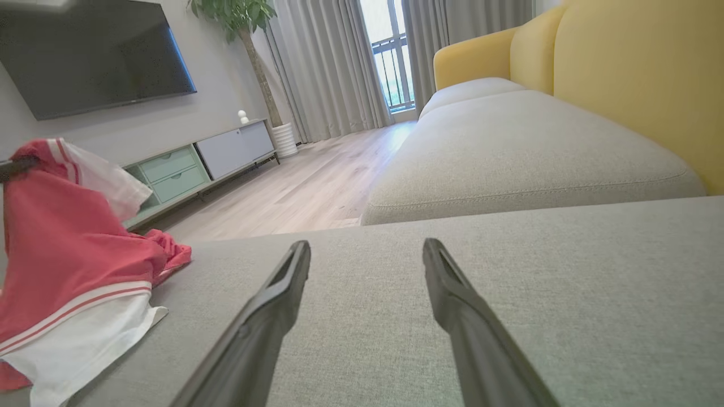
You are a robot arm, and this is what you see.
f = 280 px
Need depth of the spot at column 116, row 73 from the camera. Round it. 1.9m.
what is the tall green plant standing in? a white pot
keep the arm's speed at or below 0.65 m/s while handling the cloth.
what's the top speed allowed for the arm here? the arm can go up to 0.65 m/s.
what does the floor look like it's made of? light wood planks
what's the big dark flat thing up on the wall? a tv
